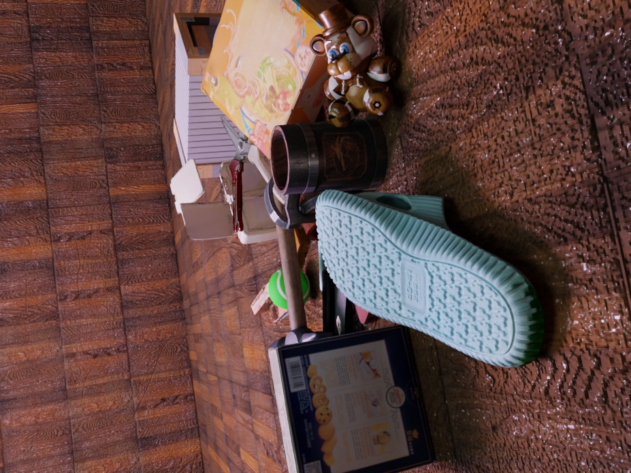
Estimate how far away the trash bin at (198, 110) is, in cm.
110.3
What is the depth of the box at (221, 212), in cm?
97.7
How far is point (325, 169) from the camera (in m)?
0.644
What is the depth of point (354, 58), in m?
0.597
